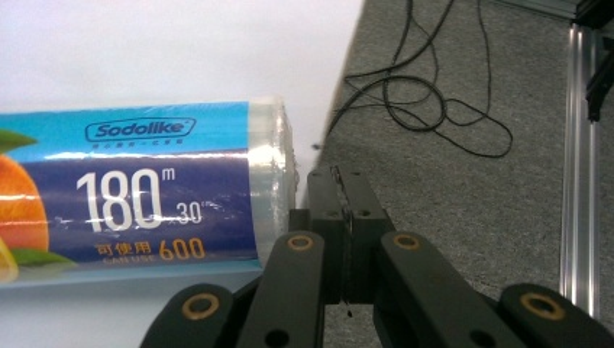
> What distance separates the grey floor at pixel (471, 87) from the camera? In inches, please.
about 37.9 in
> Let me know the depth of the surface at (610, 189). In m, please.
about 0.898 m
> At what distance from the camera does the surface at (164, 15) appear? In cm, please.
about 17.1 cm
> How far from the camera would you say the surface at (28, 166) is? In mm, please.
about 91 mm
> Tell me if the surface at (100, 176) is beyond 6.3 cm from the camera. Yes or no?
yes
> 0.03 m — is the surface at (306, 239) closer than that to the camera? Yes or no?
no
